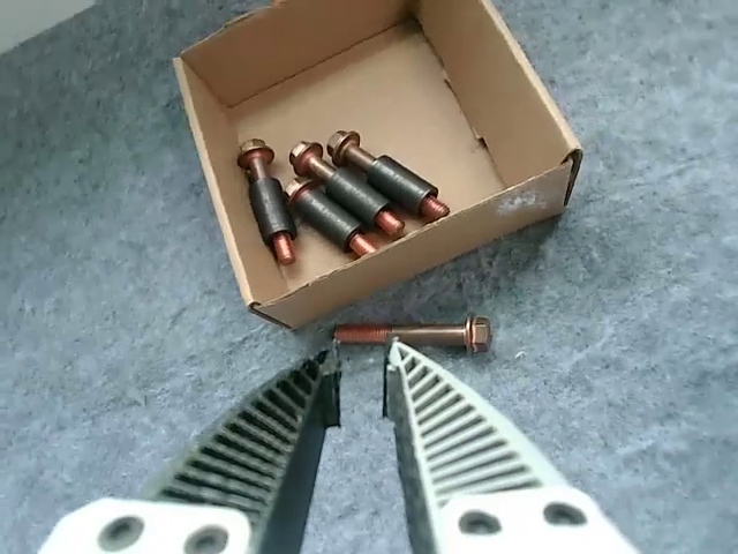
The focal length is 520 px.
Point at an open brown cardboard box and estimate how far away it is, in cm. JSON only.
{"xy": [461, 237], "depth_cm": 23.8}
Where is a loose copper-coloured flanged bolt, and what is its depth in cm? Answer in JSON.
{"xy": [409, 335], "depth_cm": 24.7}
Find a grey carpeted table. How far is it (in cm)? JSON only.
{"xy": [646, 346], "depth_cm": 22.7}
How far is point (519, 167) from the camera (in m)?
0.246
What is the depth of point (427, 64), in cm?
29.6
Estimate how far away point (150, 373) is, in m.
0.284
